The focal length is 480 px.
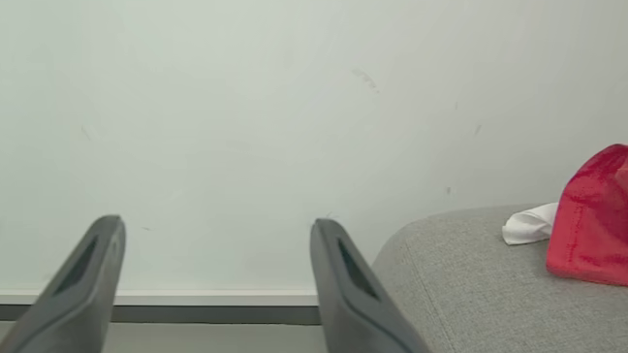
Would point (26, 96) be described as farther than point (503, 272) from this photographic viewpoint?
Yes

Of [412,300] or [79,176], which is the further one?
[79,176]

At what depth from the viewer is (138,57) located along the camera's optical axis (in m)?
0.665

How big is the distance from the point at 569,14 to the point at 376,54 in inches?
9.77

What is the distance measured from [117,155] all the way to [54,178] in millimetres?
122

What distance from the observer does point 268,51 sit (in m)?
0.677

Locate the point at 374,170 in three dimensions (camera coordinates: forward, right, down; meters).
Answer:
(0.754, 0.088, -0.009)

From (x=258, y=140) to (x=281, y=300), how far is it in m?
0.292

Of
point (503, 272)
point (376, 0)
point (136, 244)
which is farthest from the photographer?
point (136, 244)

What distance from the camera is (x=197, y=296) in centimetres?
81.7

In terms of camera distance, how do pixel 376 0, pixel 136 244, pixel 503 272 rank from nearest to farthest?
1. pixel 503 272
2. pixel 376 0
3. pixel 136 244

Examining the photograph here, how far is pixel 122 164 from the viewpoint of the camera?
723 mm

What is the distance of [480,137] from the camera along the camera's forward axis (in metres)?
0.743

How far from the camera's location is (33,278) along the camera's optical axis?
0.792 meters

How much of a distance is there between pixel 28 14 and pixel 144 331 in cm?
57.0

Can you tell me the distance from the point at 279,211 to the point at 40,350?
70.8 cm

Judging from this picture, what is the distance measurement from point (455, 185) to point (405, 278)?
35.2 centimetres

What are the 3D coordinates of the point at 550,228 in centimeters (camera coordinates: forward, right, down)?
(42.7, 19.3, 4.4)

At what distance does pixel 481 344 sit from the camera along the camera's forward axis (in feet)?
1.136

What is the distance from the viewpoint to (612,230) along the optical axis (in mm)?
383

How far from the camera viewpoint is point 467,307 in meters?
0.383

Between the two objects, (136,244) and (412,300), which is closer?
(412,300)

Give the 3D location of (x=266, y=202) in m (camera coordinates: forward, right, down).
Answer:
(0.764, -0.078, 0.041)
